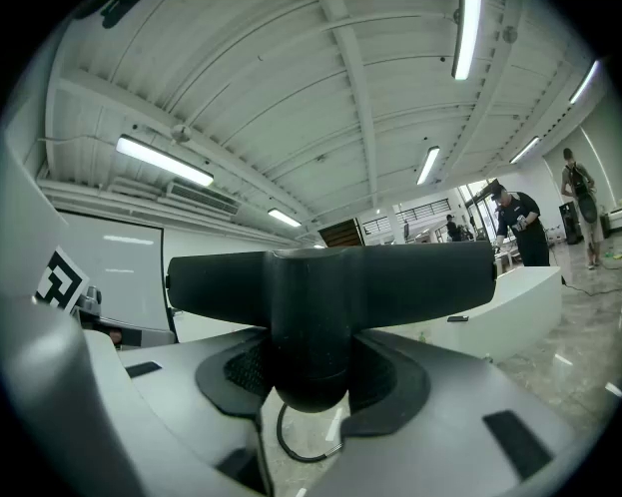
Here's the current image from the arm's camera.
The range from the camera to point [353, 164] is 7.9 ft.
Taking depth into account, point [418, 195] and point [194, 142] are 15.9 ft apart.
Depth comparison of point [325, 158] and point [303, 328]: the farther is point [325, 158].
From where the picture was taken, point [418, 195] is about 11.5 ft away.
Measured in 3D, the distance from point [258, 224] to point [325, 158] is 8.1 ft.
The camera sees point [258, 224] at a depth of 12.5 ft.
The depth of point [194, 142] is 3.8 ft.
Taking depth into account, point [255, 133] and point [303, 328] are 6.8 ft apart.
